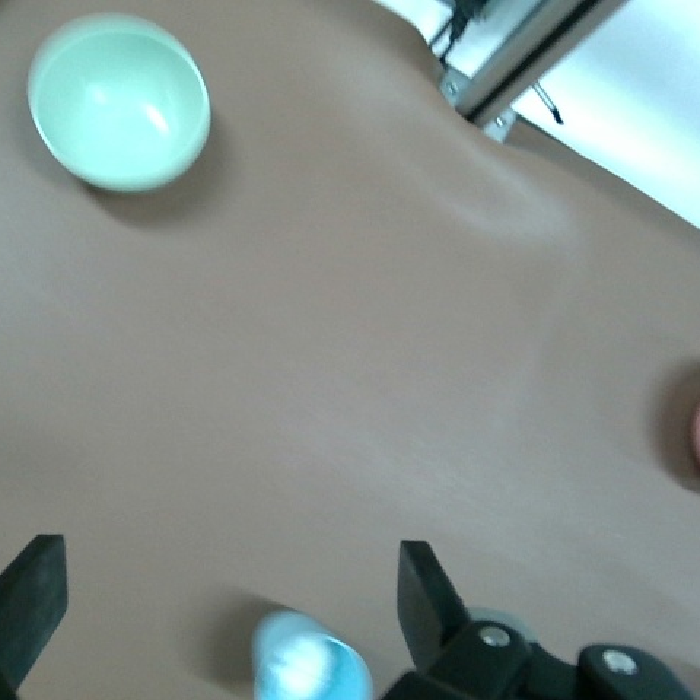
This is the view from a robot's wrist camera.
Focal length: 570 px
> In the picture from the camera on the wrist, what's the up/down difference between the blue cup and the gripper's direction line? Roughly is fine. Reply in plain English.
0.21 m down.
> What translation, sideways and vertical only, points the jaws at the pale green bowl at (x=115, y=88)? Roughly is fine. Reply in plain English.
0.12 m to the left and 0.26 m up.
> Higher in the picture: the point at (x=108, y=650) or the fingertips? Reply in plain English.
The fingertips are higher in the picture.
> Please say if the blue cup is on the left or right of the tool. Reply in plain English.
The answer is right.
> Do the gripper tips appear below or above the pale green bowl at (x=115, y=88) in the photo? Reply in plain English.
The gripper tips appear below the pale green bowl at (x=115, y=88) in the photo.
